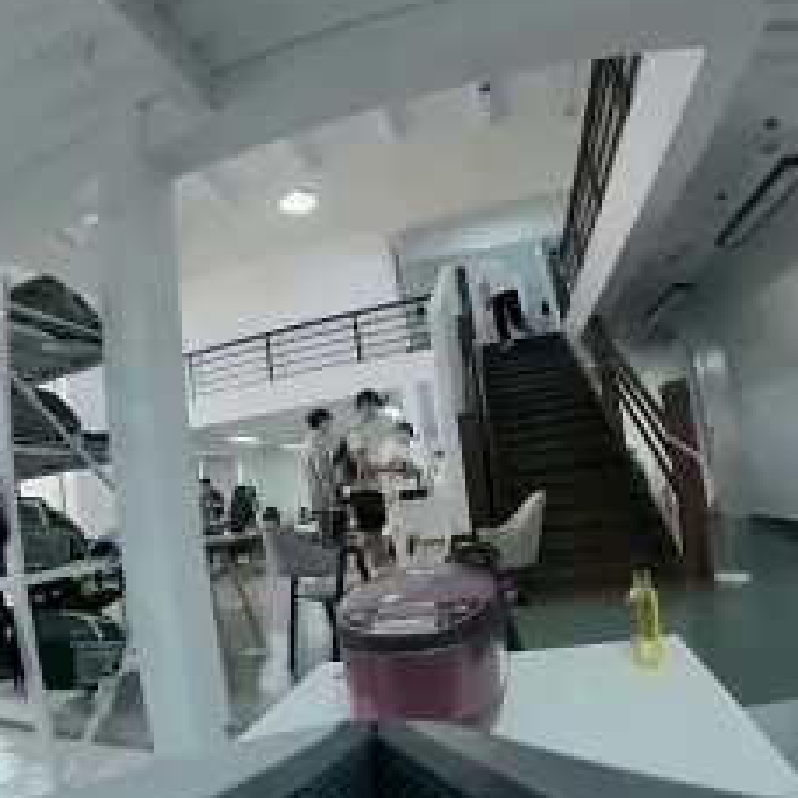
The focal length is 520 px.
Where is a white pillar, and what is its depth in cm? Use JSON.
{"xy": [152, 460], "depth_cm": 180.4}
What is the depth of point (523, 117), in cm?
669.6
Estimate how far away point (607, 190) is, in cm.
339.8
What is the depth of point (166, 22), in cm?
146.9
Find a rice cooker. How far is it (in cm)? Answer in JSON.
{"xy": [421, 645], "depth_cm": 66.4}
